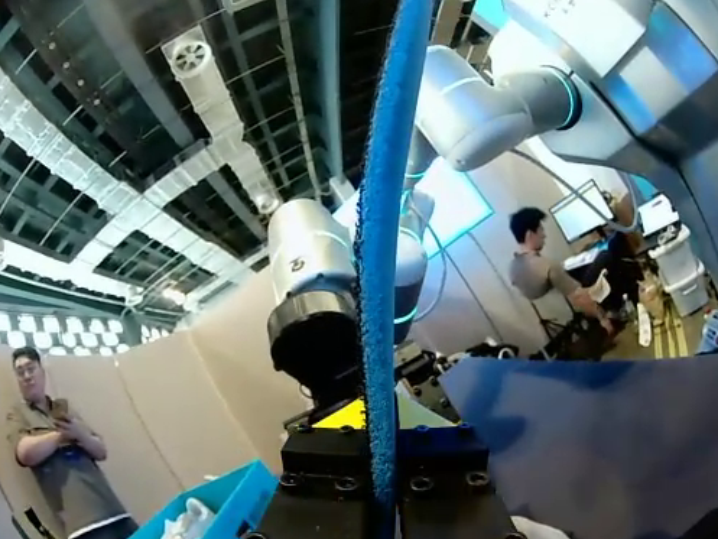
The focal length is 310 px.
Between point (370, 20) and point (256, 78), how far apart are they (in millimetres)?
2129

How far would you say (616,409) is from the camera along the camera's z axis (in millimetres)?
251

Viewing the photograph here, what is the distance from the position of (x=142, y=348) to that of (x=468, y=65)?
2771 mm

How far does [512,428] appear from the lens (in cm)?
39.9

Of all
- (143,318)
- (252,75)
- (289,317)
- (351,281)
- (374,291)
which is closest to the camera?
(374,291)

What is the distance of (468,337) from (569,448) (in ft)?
6.169

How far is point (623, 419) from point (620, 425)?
10 mm

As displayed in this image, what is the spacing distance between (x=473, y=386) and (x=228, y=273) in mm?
7519

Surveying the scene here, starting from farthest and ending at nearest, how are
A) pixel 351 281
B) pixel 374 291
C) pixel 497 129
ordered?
pixel 497 129 > pixel 351 281 > pixel 374 291

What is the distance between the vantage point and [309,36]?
3.791m

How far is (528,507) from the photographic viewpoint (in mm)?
216

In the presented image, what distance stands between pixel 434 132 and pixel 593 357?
2.001m

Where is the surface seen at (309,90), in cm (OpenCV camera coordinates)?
(-95.9, -327.2, 486.8)

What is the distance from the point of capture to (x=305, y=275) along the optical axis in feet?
0.933

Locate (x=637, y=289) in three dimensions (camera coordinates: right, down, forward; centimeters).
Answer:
(176.9, 11.4, 134.2)

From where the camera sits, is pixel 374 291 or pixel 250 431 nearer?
pixel 374 291

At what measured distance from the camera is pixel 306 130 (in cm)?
575.9

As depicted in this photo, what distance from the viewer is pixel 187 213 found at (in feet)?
17.871

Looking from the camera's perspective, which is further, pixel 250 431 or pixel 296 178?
pixel 296 178

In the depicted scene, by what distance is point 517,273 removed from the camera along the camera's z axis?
1.755 m

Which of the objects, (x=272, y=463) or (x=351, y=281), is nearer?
(x=351, y=281)

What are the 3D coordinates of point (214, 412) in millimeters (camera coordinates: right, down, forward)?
(-1266, 1203, 2208)

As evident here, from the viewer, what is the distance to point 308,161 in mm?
6484
